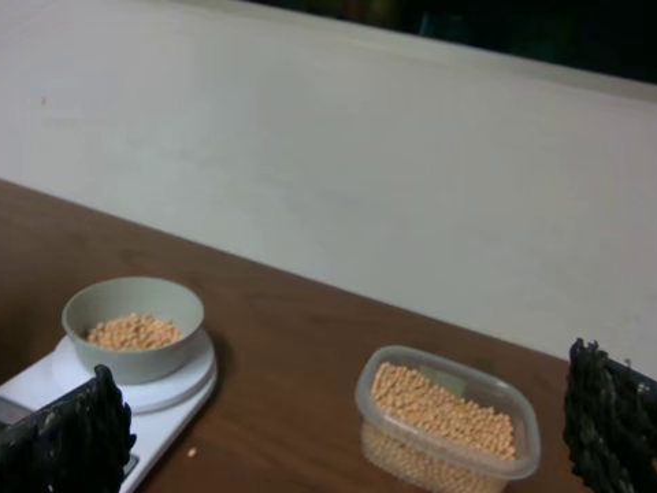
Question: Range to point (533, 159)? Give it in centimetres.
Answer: 57.4

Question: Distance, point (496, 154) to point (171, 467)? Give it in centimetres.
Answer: 51.2

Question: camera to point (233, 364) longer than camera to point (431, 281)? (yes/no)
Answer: no

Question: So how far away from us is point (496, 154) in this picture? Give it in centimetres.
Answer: 58.3

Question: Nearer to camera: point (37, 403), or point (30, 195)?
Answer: point (37, 403)

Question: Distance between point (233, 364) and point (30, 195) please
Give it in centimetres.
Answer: 56.5

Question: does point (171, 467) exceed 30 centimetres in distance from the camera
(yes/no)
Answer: yes

